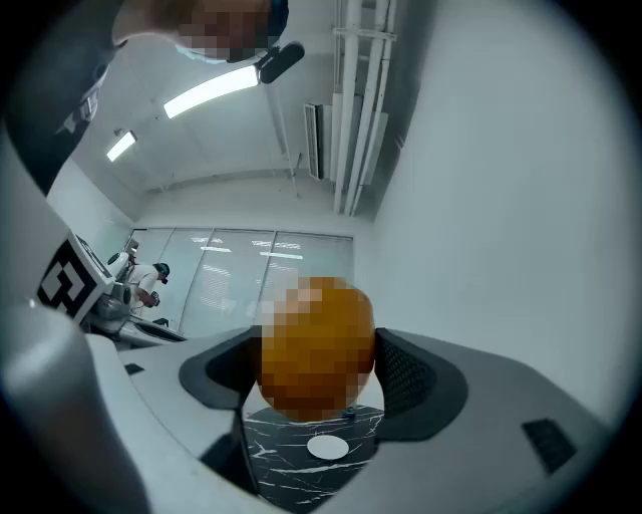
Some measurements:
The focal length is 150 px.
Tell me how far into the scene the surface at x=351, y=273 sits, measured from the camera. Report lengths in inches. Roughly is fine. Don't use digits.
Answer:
Seventy-two inches
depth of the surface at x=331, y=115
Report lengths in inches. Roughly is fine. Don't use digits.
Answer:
Forty-eight inches
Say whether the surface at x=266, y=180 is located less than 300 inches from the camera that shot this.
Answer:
Yes
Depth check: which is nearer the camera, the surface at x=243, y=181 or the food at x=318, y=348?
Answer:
The food at x=318, y=348
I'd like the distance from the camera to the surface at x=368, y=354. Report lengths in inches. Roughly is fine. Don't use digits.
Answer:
Three inches
